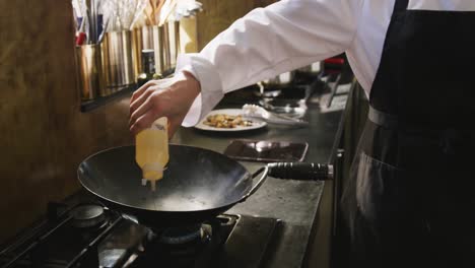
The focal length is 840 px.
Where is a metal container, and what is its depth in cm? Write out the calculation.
Location: (118, 60)
Endpoints: (117, 31), (118, 89)
Size in pixels = sqrt((118 - 117)^2 + (89 - 31)^2) = 58 px
Real size: about 14.5 cm
Depth = focal length * real size / size in pixels = 840 * 14.5 / 58 = 210.0 cm
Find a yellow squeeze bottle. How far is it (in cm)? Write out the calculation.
Location: (152, 150)
Endpoints: (152, 190), (157, 119)
Size in pixels = sqrt((157 - 152)^2 + (190 - 119)^2) = 71 px
Real size: about 14.4 cm
Depth = focal length * real size / size in pixels = 840 * 14.4 / 71 = 170.4 cm
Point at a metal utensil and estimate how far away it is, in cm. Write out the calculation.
Location: (270, 116)
Endpoints: (243, 109), (307, 125)
Size in pixels = sqrt((307 - 243)^2 + (125 - 109)^2) = 66 px
Real size: about 20.0 cm
Depth = focal length * real size / size in pixels = 840 * 20.0 / 66 = 254.5 cm
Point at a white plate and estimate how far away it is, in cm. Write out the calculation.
Location: (229, 129)
Endpoints: (200, 121), (266, 123)
Size in pixels = sqrt((266 - 200)^2 + (123 - 121)^2) = 66 px
Real size: about 20.1 cm
Depth = focal length * real size / size in pixels = 840 * 20.1 / 66 = 255.8 cm
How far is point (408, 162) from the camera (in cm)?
174.3
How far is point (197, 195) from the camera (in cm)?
181.4
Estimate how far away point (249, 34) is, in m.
1.744
